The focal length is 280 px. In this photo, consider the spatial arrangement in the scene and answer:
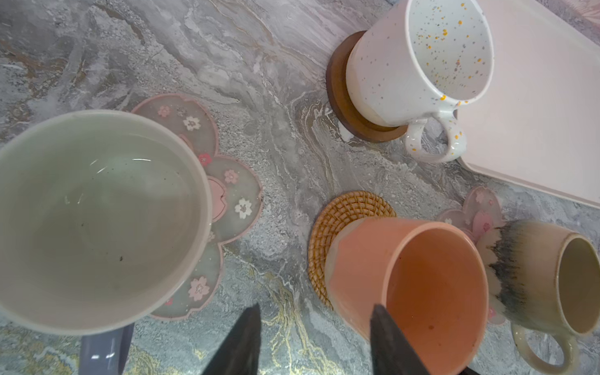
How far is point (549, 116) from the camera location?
0.39 meters

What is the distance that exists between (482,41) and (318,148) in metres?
0.16

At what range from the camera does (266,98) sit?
9.61 inches

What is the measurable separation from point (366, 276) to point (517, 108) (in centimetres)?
35.9

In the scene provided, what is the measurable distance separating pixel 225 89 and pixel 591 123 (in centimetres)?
59.2

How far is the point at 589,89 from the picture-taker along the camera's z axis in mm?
438

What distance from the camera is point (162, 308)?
213 mm

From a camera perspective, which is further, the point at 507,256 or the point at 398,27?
the point at 507,256

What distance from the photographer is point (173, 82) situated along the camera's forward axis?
0.22 metres

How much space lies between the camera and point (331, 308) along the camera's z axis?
25.8 centimetres

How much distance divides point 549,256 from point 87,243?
36.6 centimetres

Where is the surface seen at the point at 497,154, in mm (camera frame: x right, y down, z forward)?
(259, -40, 347)

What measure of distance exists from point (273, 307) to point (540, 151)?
0.42 meters

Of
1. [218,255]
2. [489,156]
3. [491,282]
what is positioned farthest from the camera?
[489,156]

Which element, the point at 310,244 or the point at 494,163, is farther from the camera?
the point at 494,163

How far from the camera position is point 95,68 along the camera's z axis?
20.1 centimetres

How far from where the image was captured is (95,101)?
20.1 centimetres

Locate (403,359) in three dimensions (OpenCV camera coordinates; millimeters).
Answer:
(26, 40, 71)

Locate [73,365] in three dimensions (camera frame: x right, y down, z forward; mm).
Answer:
(-144, 105, 197)

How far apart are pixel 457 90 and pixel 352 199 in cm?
12.8

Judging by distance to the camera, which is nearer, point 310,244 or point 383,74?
point 383,74

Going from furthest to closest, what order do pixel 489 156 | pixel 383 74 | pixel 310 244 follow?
pixel 489 156
pixel 310 244
pixel 383 74

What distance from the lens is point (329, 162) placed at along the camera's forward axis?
0.26 meters
